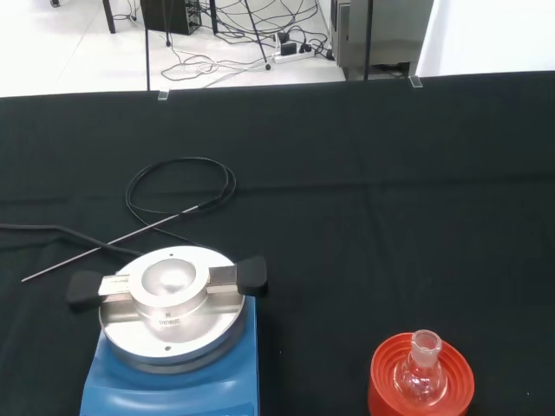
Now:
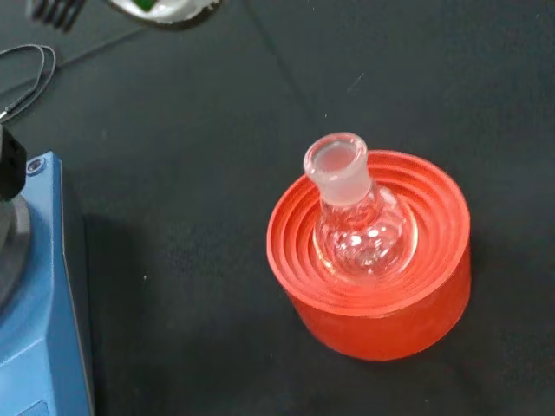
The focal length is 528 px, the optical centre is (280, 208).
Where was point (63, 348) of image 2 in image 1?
[256, 378]
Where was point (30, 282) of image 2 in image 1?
[243, 337]
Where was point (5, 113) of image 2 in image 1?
[196, 207]
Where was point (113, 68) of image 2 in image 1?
[273, 206]
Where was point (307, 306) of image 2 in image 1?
[385, 404]
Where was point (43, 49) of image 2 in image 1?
[226, 171]
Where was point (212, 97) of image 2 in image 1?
[335, 254]
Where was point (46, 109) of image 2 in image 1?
[225, 216]
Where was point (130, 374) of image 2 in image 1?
[267, 404]
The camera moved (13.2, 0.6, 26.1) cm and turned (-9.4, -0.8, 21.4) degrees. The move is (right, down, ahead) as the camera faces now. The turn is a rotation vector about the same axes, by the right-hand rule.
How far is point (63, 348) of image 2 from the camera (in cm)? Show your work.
In image 1: (256, 378)
Lens distortion: small
Corrected for the turn = (256, 378) rotated by (9.4, 0.8, -21.4) degrees = (310, 284)
Disparity in x = 310 − 63 = 247 px
Pixels from centre = 310 − 280 = 30 px
Depth = (focal length × move right − pixels from centre × move ahead) ÷ disparity = (528 × 13.2 − 30 × 26.1) ÷ 247 = (6969.6 − 783) ÷ 247 = 6186.6 ÷ 247 = 25.0 cm
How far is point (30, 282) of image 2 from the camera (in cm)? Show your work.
In image 1: (243, 337)
Lens distortion: small
Corrected for the turn = (243, 337) rotated by (9.4, 0.8, -21.4) degrees = (284, 253)
Disparity in x = 284 − 30 = 254 px
Pixels from centre = 284 − 280 = 4 px
Depth = (focal length × move right − pixels from centre × move ahead) ÷ disparity = (528 × 13.2 − 4 × 26.1) ÷ 254 = (6969.6 − 104.4) ÷ 254 = 6865.2 ÷ 254 = 27.0 cm
